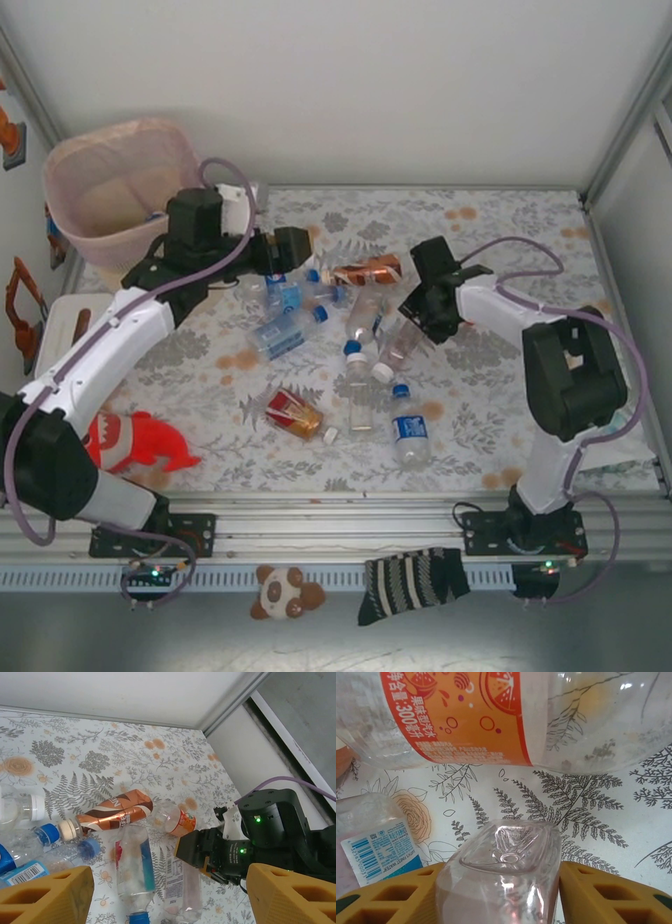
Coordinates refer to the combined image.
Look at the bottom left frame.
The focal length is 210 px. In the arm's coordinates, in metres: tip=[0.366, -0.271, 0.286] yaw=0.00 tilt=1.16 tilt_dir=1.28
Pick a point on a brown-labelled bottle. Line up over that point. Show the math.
Brown-labelled bottle: pixel (113, 813)
Spot straight below the gripper: (61, 923)
Gap right in the image ≈ 0.031 m
Gap up in the image ≈ 0.160 m
Image right, in the arm's axes = (cos(yaw), sin(yaw)) = (cos(0.00), sin(0.00)) = (1.000, 0.000)
Image up, in the arm's axes = (-sin(yaw), cos(yaw)) = (0.000, 1.000)
Move = gap right × image right + gap up × image up = 0.031 × (1.000, 0.000) + 0.160 × (0.000, 1.000) = (0.031, 0.160) m
Goal = tip + move = (0.366, -0.271) + (0.031, 0.160) = (0.397, -0.111) m
Length of the move = √(0.031² + 0.160²) = 0.163 m
Lined up before the move (within 0.02 m)? 0.163 ≥ 0.02, so no
